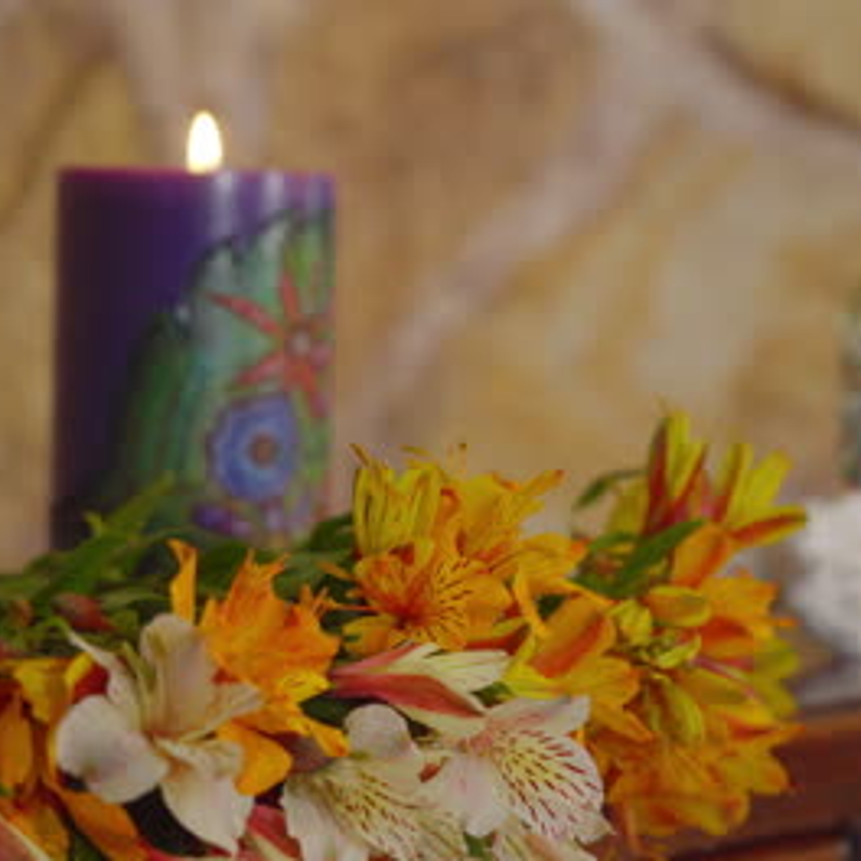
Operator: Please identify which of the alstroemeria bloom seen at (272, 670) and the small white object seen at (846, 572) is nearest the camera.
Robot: alstroemeria bloom
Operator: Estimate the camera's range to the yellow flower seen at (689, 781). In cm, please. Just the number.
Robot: 70.9
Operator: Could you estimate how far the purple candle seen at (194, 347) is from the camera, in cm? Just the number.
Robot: 79.0
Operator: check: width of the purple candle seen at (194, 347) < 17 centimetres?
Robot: yes
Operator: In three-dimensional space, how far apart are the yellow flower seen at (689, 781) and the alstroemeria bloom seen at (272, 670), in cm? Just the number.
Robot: 12.5
